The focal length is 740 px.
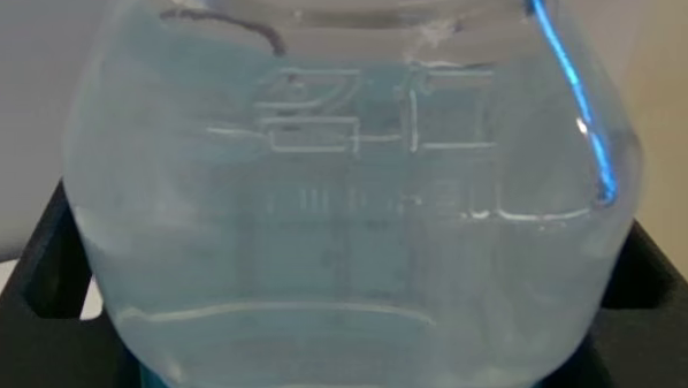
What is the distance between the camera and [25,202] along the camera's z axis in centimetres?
21.3

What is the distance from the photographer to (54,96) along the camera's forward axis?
0.19 meters

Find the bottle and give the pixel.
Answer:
(351, 188)

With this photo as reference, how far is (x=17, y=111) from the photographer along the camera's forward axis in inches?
7.52

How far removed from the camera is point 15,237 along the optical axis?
0.725 feet
